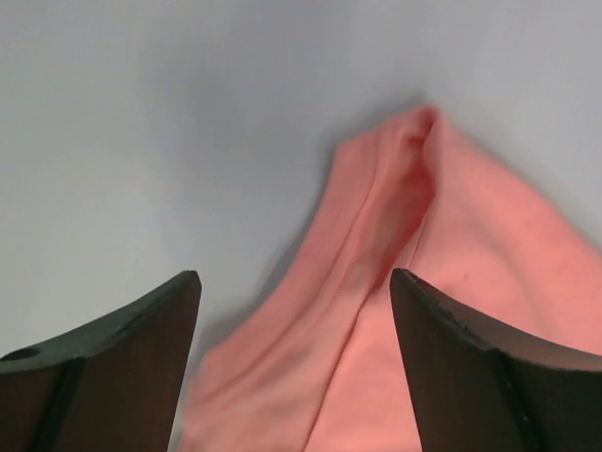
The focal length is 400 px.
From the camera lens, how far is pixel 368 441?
0.226 meters

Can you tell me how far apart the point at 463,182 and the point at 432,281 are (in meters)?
0.051

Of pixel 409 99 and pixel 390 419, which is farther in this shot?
pixel 390 419

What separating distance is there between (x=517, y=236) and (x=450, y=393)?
0.132 metres

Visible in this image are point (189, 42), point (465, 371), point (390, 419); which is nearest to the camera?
point (465, 371)

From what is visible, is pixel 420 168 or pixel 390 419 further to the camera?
pixel 390 419

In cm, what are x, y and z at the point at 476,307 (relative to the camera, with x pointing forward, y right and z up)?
(20.7, 9.2, -4.3)

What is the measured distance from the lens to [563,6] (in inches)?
7.14

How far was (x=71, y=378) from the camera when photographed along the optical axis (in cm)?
6.6

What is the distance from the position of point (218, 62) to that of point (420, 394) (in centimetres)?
16.1

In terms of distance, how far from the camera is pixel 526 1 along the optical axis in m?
0.181

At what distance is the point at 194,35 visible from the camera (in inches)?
7.21

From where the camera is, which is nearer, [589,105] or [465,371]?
[465,371]

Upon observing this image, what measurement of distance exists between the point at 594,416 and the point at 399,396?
182mm

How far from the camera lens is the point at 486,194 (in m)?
0.192

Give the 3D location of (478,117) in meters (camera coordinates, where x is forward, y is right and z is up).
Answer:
(0.191, 0.085, 0.052)

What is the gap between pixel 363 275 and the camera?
20.2cm

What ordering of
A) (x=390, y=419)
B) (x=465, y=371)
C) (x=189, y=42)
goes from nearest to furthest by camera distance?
(x=465, y=371)
(x=189, y=42)
(x=390, y=419)

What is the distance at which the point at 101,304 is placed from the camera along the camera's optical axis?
0.212 metres

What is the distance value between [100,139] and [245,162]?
71mm

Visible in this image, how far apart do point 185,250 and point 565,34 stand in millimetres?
208

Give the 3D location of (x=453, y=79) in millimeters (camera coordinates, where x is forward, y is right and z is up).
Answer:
(187, 71, 68)

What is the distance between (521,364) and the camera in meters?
0.065
